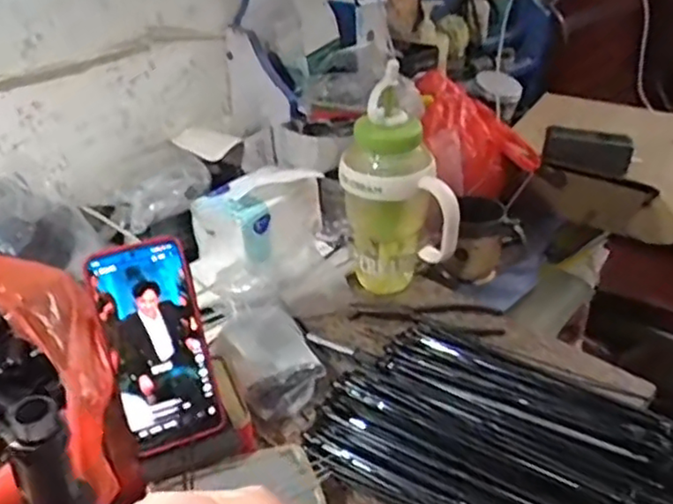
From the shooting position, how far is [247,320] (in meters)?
0.72

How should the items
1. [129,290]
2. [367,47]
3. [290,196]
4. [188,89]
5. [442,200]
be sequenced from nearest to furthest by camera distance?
[129,290] → [442,200] → [290,196] → [188,89] → [367,47]

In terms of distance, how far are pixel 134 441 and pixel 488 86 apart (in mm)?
912

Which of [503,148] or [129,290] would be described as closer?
[129,290]

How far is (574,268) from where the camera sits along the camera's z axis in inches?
47.09

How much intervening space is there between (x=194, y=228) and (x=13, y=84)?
0.26m

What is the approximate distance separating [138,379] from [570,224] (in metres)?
0.82

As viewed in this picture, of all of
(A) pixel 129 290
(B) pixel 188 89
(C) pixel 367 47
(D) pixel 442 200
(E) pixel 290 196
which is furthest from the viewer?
(C) pixel 367 47

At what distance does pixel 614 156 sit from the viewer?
1.08 metres

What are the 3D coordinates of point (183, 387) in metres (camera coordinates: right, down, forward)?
(-0.125, 0.110, 0.545)

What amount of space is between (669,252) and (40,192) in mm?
1097

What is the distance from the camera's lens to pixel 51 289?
0.54 metres

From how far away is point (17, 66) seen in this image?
766mm

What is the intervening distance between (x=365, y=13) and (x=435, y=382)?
2.049 ft

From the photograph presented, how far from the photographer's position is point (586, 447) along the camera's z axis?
0.58 m

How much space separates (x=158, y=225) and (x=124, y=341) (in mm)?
356

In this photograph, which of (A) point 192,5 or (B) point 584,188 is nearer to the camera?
(A) point 192,5

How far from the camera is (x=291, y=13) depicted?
1.01 m

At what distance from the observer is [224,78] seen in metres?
0.99

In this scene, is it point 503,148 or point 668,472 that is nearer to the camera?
point 668,472

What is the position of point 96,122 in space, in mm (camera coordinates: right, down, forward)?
(-311, -169, 868)

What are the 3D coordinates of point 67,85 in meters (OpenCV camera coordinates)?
(-0.329, -0.204, 0.818)

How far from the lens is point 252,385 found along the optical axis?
62.5cm
